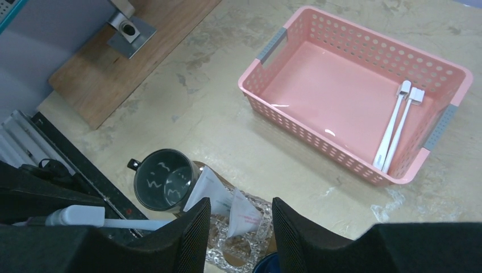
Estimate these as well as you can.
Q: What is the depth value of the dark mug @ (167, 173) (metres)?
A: The dark mug @ (167, 173) sits about 0.427m away.
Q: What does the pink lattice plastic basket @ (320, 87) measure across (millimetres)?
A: Close to 297mm.
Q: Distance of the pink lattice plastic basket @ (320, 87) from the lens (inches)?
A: Close to 18.9in.
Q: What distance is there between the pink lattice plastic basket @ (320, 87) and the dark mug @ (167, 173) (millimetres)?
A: Roughly 326mm.
